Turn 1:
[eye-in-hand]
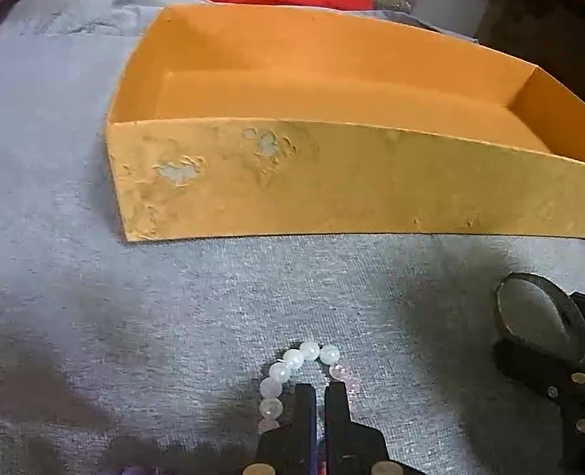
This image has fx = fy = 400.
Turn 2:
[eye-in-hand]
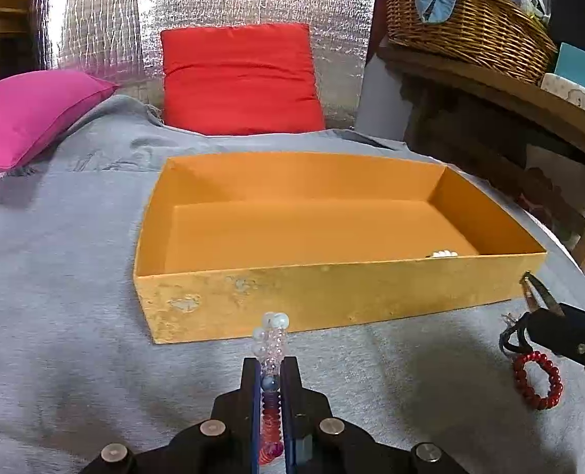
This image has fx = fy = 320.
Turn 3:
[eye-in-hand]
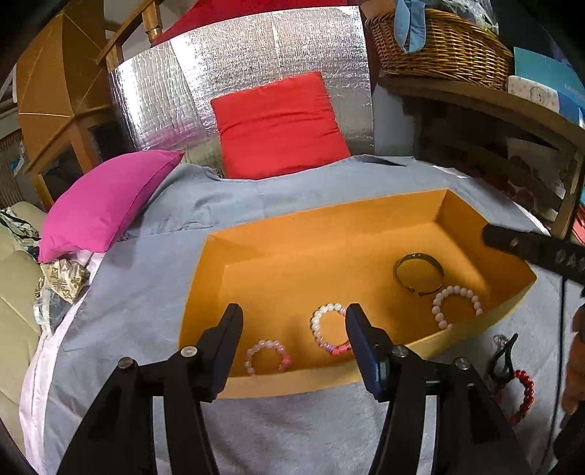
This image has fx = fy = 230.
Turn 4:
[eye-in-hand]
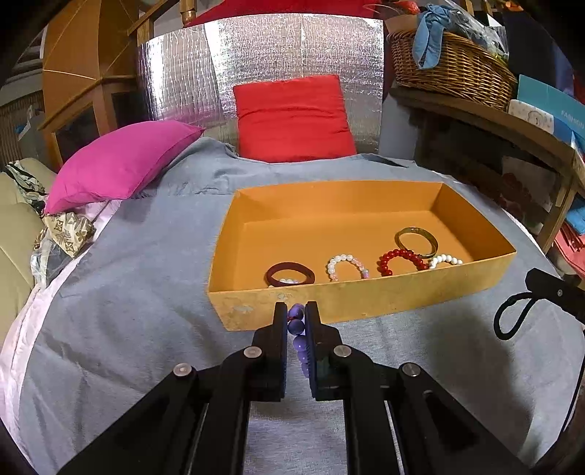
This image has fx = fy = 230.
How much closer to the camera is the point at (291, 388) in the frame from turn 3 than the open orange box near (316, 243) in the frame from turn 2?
148 mm
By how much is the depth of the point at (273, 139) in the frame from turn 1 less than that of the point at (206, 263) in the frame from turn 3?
118 mm
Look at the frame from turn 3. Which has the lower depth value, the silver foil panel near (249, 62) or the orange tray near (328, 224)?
The orange tray
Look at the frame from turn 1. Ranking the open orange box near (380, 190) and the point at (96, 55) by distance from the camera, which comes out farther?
The point at (96, 55)
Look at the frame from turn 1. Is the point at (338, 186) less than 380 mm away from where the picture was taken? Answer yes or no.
Yes
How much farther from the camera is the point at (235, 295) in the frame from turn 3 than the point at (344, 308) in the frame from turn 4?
81 mm
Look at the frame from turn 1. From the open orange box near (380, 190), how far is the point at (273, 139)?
56 mm
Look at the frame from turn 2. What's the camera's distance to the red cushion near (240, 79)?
708 mm
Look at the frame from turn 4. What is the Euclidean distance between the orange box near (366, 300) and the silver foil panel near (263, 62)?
896 mm
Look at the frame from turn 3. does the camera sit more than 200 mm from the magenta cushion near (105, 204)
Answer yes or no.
Yes
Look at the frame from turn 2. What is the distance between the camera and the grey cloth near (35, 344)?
172 mm
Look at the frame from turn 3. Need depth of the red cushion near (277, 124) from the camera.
630 mm
